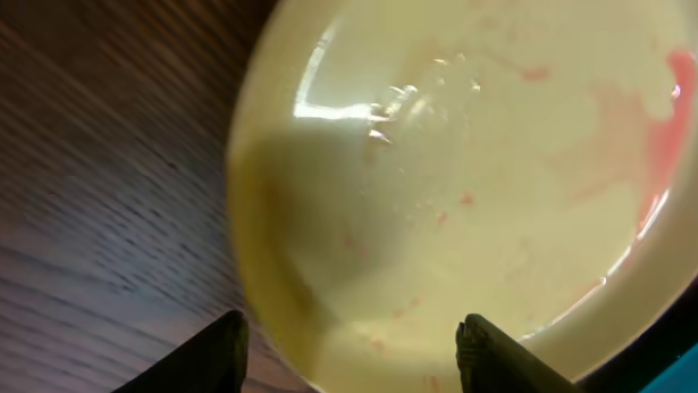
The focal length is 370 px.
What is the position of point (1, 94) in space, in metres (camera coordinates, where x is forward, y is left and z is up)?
(0.101, 0.094, 0.028)

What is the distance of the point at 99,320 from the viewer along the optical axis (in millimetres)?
131

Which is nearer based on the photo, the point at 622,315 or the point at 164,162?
the point at 164,162

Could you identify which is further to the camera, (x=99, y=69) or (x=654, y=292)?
(x=654, y=292)

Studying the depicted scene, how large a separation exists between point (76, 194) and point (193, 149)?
3.8cm

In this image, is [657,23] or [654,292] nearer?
[657,23]

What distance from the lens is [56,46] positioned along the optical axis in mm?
100

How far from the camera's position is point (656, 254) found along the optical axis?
15.8 centimetres

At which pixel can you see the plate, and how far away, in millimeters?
[478, 165], 129 millimeters

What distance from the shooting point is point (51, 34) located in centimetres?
9.9

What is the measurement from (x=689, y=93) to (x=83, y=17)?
203 millimetres

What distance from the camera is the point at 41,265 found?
120 mm

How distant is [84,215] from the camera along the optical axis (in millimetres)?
117

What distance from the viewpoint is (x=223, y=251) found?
5.17 inches

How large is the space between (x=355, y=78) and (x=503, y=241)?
0.086m

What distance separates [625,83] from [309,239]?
126 millimetres

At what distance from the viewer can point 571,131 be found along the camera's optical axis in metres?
0.133

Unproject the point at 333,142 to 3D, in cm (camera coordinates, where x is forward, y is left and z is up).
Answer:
(11.4, 0.5, 1.7)
